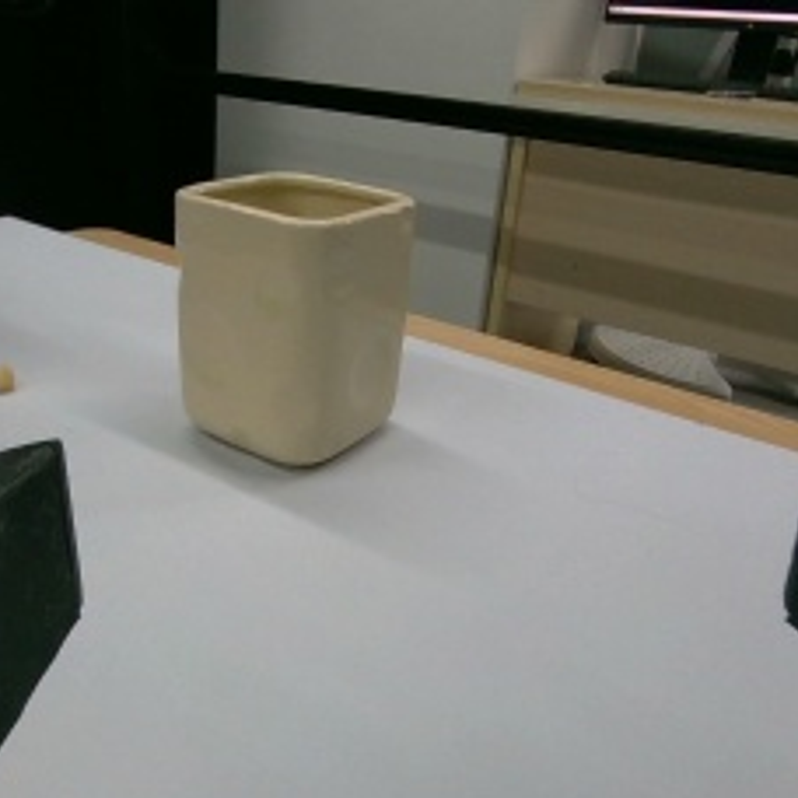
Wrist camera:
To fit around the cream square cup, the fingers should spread 0.09 m.
